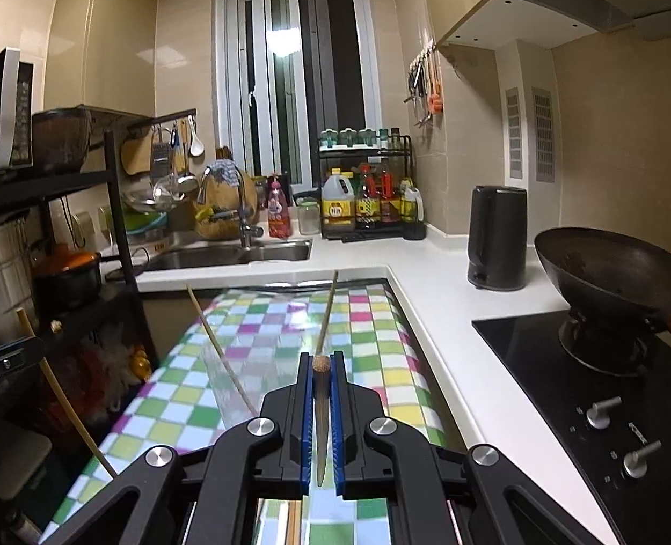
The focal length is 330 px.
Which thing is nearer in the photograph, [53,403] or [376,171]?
[53,403]

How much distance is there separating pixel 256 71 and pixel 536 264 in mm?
1485

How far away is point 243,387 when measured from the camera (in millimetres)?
364

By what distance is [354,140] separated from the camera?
4.202 ft

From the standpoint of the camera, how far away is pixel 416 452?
0.224 ft

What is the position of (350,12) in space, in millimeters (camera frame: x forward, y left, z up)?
(1264, -94, 1297)

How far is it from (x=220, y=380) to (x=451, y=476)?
34.9 cm

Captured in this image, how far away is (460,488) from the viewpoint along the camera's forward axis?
0.062 meters

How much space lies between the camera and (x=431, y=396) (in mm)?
499

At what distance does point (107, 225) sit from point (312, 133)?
1.049m

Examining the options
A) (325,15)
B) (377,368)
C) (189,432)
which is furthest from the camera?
(325,15)

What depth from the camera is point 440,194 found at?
1.076 metres

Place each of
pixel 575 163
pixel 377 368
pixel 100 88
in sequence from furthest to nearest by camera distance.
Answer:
pixel 100 88
pixel 575 163
pixel 377 368

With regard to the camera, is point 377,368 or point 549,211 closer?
point 377,368

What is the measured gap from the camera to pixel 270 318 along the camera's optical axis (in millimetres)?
763

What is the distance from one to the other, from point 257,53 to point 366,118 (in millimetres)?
648

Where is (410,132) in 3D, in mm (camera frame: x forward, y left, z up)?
(1342, -335, 618)

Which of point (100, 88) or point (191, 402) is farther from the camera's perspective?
point (100, 88)

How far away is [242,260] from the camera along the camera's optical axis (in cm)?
128.8

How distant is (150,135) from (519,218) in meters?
1.577

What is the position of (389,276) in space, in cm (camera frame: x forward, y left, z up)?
(91.2, -15.0, -1.1)

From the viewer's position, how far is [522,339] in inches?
20.03

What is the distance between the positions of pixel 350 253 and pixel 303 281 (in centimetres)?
23.2
